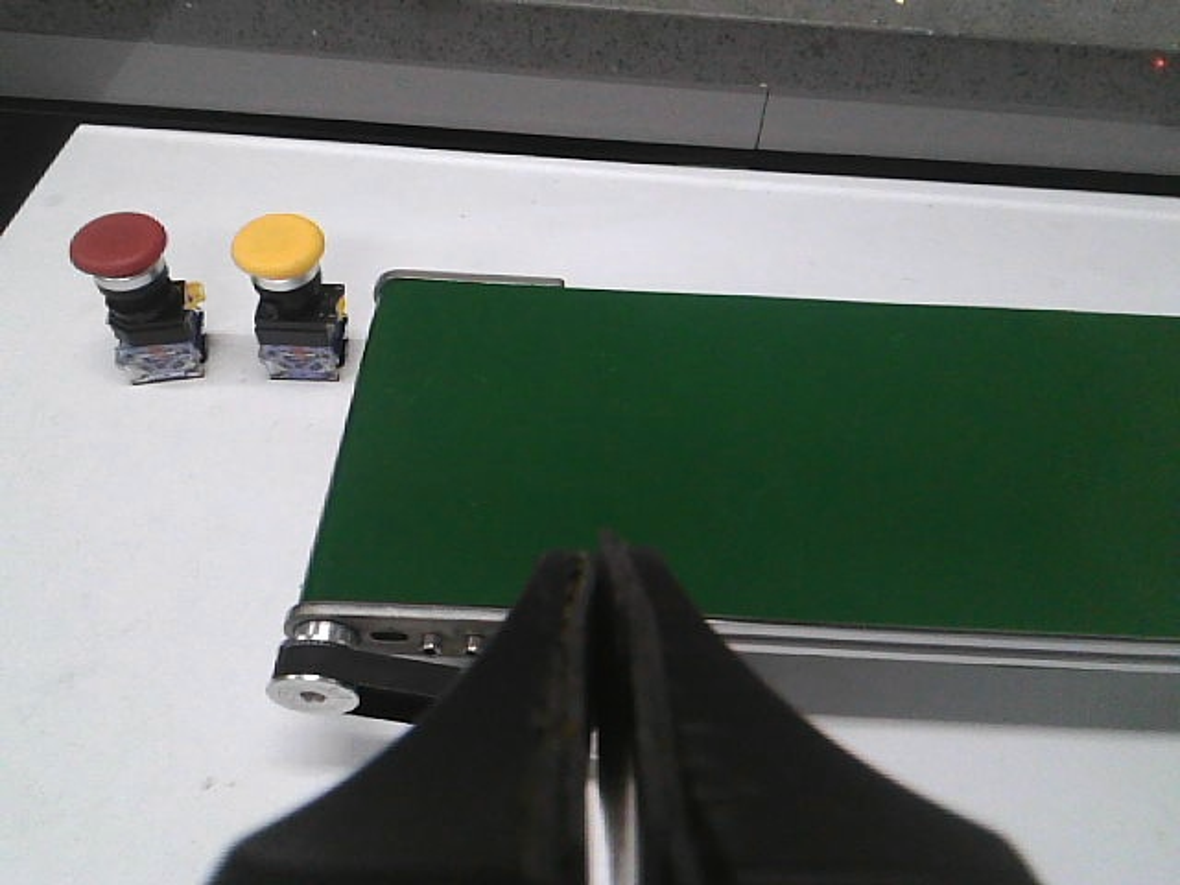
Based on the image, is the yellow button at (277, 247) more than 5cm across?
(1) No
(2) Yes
(1)
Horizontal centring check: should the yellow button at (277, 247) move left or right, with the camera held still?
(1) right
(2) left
(1)
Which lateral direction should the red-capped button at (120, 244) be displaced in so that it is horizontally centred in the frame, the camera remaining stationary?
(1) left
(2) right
(2)
